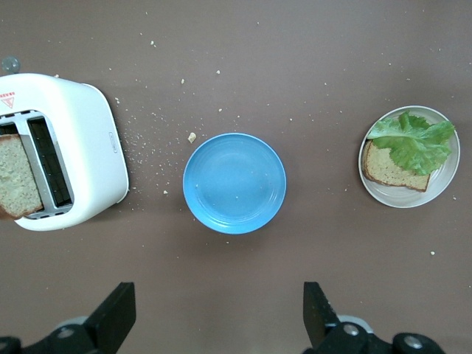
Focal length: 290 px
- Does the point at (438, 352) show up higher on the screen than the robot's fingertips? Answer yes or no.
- No.
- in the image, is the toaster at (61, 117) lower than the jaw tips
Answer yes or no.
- No.
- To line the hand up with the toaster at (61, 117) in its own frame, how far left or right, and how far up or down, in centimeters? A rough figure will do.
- You'd move 23 centimeters to the left and 13 centimeters up.
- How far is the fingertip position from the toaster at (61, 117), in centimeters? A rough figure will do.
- Roughly 35 centimeters.
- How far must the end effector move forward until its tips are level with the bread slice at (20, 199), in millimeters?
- Estimated 212 millimeters.
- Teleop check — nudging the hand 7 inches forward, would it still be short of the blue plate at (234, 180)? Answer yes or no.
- Yes
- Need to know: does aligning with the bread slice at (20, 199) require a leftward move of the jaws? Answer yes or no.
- Yes
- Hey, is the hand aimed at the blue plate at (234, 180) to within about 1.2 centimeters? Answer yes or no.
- No
